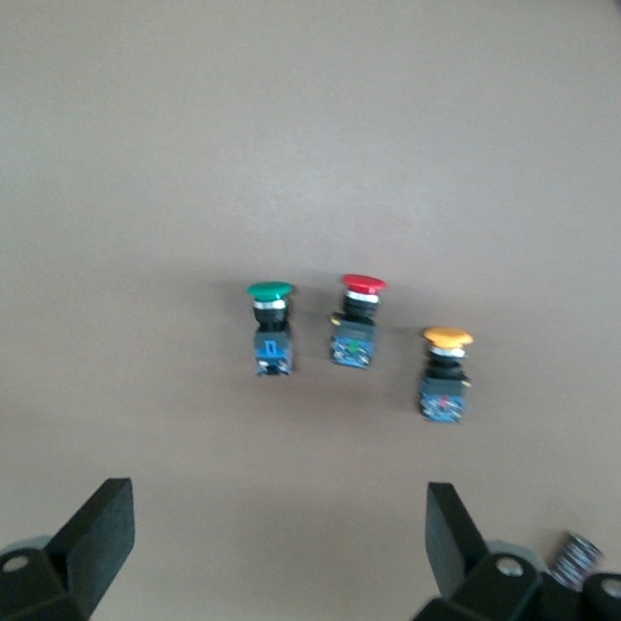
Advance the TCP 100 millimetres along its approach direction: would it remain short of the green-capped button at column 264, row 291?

yep

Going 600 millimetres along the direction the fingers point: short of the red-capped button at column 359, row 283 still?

nope

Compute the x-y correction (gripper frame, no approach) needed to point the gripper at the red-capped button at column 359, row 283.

49 millimetres right; 53 millimetres up

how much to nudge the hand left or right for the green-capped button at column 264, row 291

32 millimetres left

